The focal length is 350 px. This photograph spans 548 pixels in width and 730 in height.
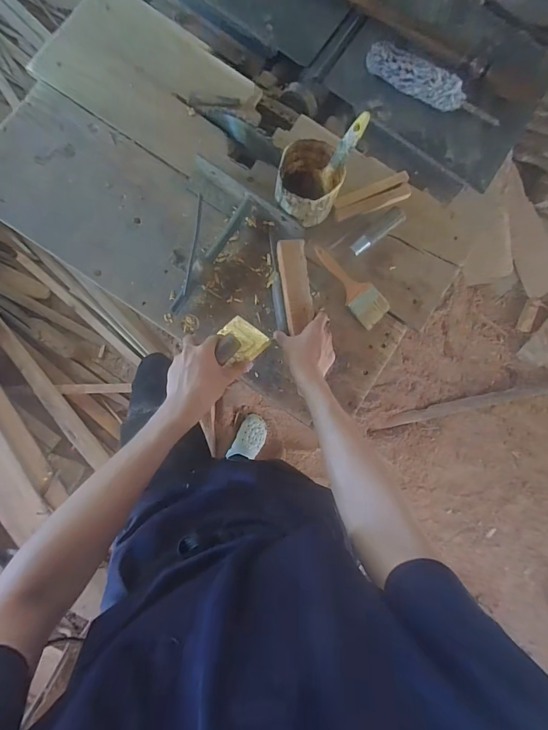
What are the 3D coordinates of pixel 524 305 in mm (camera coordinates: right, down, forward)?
(1115, -264, 1564)

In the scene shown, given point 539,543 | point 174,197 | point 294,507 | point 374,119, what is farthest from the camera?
point 539,543

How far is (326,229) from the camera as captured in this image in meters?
0.702

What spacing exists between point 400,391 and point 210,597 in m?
1.336

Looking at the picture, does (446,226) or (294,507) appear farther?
(446,226)

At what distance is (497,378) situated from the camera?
1600mm

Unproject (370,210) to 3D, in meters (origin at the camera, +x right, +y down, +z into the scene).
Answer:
(0.191, -0.306, 0.695)

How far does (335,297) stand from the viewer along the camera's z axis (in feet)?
2.303

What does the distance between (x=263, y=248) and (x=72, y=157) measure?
424 millimetres

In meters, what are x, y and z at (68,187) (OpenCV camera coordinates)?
(-0.407, -0.353, 0.698)

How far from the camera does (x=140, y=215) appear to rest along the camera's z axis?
70.0 cm

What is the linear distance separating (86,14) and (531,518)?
2.152 meters

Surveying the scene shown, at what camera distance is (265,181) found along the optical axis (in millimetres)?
719

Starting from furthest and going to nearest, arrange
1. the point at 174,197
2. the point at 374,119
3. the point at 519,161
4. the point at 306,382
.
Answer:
the point at 519,161
the point at 374,119
the point at 174,197
the point at 306,382

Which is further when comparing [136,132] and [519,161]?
[519,161]

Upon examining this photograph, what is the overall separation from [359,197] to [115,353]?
1166mm

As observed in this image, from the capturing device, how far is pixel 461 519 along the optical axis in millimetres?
1573

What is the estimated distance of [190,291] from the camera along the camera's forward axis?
67.9 cm

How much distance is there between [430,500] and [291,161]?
148.8 cm

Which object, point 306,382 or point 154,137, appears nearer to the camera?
point 306,382

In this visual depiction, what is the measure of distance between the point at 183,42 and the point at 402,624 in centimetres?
98.0

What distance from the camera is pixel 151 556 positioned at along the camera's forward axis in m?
0.437

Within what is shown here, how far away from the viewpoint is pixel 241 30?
2.641ft
